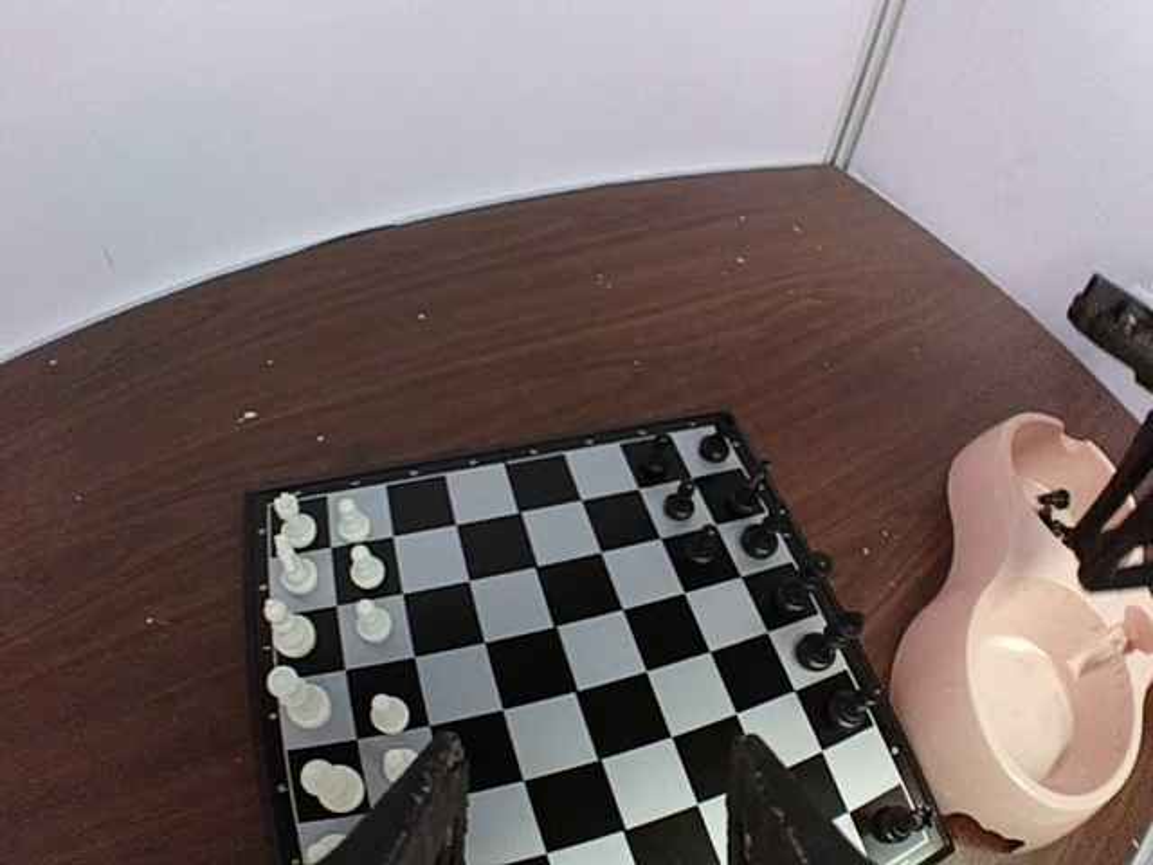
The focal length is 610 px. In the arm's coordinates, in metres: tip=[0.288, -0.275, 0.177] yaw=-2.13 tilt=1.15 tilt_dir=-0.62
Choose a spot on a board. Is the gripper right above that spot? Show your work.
Board: at (599, 665)
Where the gripper would land: (548, 837)
Error right in the image ≈ 0.020 m
Error up in the image ≈ 0.076 m
Image right, in the arm's axes = (cos(yaw), sin(yaw)) = (cos(-2.13), sin(-2.13)) = (-0.531, -0.848)
Image up, in the arm's axes = (-sin(yaw), cos(yaw)) = (0.848, -0.531)
Move = error right × image right + error up × image up = 0.020 × (-0.531, -0.848) + 0.076 × (0.848, -0.531) = (0.054, -0.057) m
New position = tip + move = (0.288, -0.275) + (0.054, -0.057) = (0.342, -0.332) m
Distance to move = √(0.054² + (-0.057)²) = 0.079 m
Lined up (within 0.02 m)? 0.079 ≥ 0.02, so no
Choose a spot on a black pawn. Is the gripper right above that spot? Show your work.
Black pawn: at (678, 505)
Where the gripper would land: (548, 837)
Error right in the image ≈ 0.059 m
Error up in the image ≈ 0.160 m
Image right, in the arm's axes = (cos(yaw), sin(yaw)) = (cos(-2.13), sin(-2.13)) = (-0.531, -0.848)
Image up, in the arm's axes = (-sin(yaw), cos(yaw)) = (0.848, -0.531)
Move = error right × image right + error up × image up = 0.059 × (-0.531, -0.848) + 0.160 × (0.848, -0.531) = (0.104, -0.135) m
New position = tip + move = (0.288, -0.275) + (0.104, -0.135) = (0.392, -0.410) m
Distance to move = √(0.104² + (-0.135)²) = 0.170 m
Lined up (within 0.02 m)? 0.170 ≥ 0.02, so no
